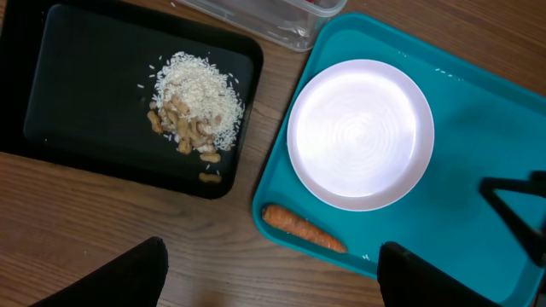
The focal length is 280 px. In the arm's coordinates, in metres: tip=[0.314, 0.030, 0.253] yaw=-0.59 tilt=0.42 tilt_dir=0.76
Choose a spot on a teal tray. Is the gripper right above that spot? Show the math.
Teal tray: pixel (440, 222)
Where the gripper would land: (252, 171)
Gap right in the image ≈ 0.259 m
Gap up in the image ≈ -0.070 m
Image right, in the arm's axes = (cos(yaw), sin(yaw)) = (cos(-0.59), sin(-0.59)) = (0.831, -0.556)
Image up, in the arm's axes = (-sin(yaw), cos(yaw)) = (0.556, 0.831)
Move = gap right * image right + gap up * image up = 0.259 * (0.831, -0.556) + (-0.070) * (0.556, 0.831) = (0.176, -0.202) m
Goal = tip + move = (0.314, 0.030) + (0.176, -0.202) = (0.490, -0.172) m
Length of the move = sqrt(0.176^2 + (-0.202)^2) = 0.268 m
Lined up (within 0.02 m)? 0.268 >= 0.02, so no
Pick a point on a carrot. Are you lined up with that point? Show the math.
Carrot: pixel (281, 218)
Where the gripper would land: (252, 171)
Gap right in the image ≈ 0.035 m
Gap up in the image ≈ -0.055 m
Image right, in the arm's axes = (cos(yaw), sin(yaw)) = (cos(-0.59), sin(-0.59)) = (0.831, -0.556)
Image up, in the arm's axes = (-sin(yaw), cos(yaw)) = (0.556, 0.831)
Move = gap right * image right + gap up * image up = 0.035 * (0.831, -0.556) + (-0.055) * (0.556, 0.831) = (-0.001, -0.065) m
Goal = tip + move = (0.314, 0.030) + (-0.001, -0.065) = (0.313, -0.035) m
Length of the move = sqrt((-0.001)^2 + (-0.065)^2) = 0.065 m
Lined up (within 0.02 m)? 0.065 >= 0.02, so no
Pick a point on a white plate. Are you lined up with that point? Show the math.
White plate: pixel (361, 124)
Where the gripper would land: (252, 171)
Gap right in the image ≈ 0.139 m
Gap up in the image ≈ 0.062 m
Image right, in the arm's axes = (cos(yaw), sin(yaw)) = (cos(-0.59), sin(-0.59)) = (0.831, -0.556)
Image up, in the arm's axes = (-sin(yaw), cos(yaw)) = (0.556, 0.831)
Move = gap right * image right + gap up * image up = 0.139 * (0.831, -0.556) + 0.062 * (0.556, 0.831) = (0.150, -0.026) m
Goal = tip + move = (0.314, 0.030) + (0.150, -0.026) = (0.464, 0.004) m
Length of the move = sqrt(0.150^2 + (-0.026)^2) = 0.152 m
Lined up (within 0.02 m)? 0.152 >= 0.02, so no
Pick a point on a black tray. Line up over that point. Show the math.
Black tray: pixel (108, 37)
Where the gripper would land: (252, 171)
Gap right in the image ≈ -0.174 m
Gap up in the image ≈ 0.160 m
Image right, in the arm's axes = (cos(yaw), sin(yaw)) = (cos(-0.59), sin(-0.59)) = (0.831, -0.556)
Image up, in the arm's axes = (-sin(yaw), cos(yaw)) = (0.556, 0.831)
Move = gap right * image right + gap up * image up = -0.174 * (0.831, -0.556) + 0.160 * (0.556, 0.831) = (-0.056, 0.230) m
Goal = tip + move = (0.314, 0.030) + (-0.056, 0.230) = (0.258, 0.260) m
Length of the move = sqrt((-0.056)^2 + 0.230^2) = 0.237 m
Lined up already (within 0.02 m)? 0.237 >= 0.02, so no
